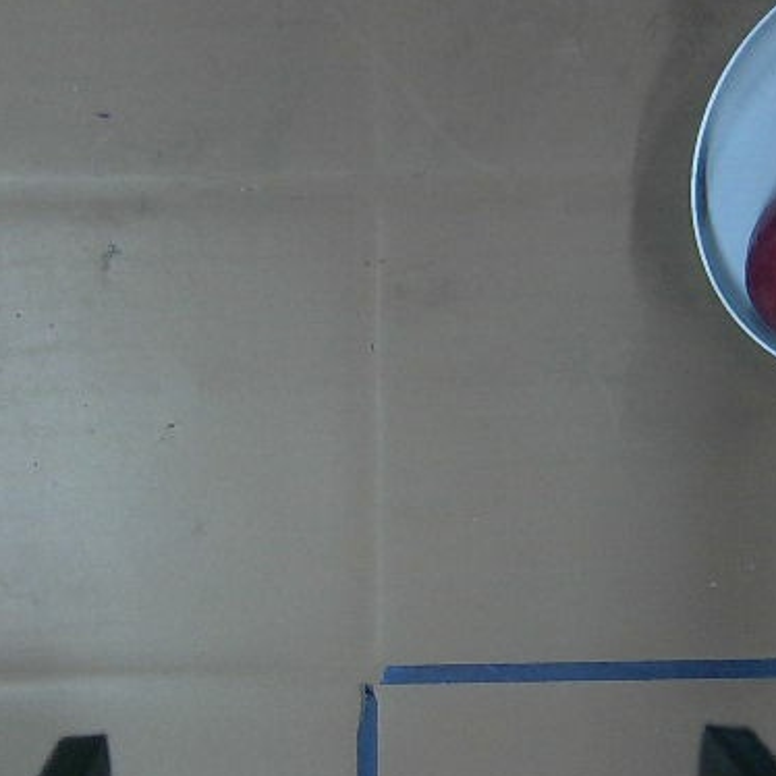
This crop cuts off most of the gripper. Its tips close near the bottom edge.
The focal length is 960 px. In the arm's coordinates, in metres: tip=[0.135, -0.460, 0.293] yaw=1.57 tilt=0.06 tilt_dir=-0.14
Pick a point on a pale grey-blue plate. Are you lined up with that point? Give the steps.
Pale grey-blue plate: pixel (739, 137)
Where the gripper would land: (360, 439)
Offset right in the picture: about 0.167 m
Offset up in the picture: about 0.133 m
Picture right, in the arm's axes = (cos(yaw), sin(yaw)) = (cos(1.57), sin(1.57)) = (0.001, 1.000)
Picture up, in the arm's axes = (-sin(yaw), cos(yaw)) = (-1.000, 0.001)
Move = offset right * picture right + offset up * picture up = 0.167 * (0.001, 1.000) + 0.133 * (-1.000, 0.001) = (-0.133, 0.167) m
Target = tip + move = (0.135, -0.460) + (-0.133, 0.167) = (0.002, -0.293) m
Distance to move = sqrt((-0.133)^2 + 0.167^2) = 0.213 m
Lined up (within 0.02 m)? 0.213 >= 0.02, so no
